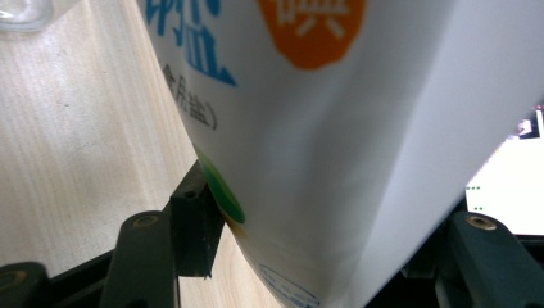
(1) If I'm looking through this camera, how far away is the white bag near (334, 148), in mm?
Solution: It's 47 mm away.
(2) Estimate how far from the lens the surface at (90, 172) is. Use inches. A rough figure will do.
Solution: 6 in or so.
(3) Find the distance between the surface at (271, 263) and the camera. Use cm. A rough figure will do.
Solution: 7 cm, roughly.
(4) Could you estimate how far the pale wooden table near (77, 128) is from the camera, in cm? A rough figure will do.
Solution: I'd estimate 14 cm.
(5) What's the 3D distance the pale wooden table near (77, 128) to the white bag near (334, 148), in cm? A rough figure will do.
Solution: I get 15 cm.
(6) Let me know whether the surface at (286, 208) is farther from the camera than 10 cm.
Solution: no
